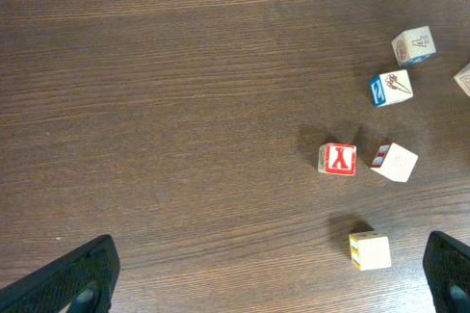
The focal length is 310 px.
Query: Looking at the gripper camera image, is the red-faced cube located at (337, 154) narrower than 6.4 cm? Yes or no?
Result: yes
Query: in the picture, is the pale block located at (370, 248) down or up relative to the red-faced cube located at (337, 154)?
Result: down
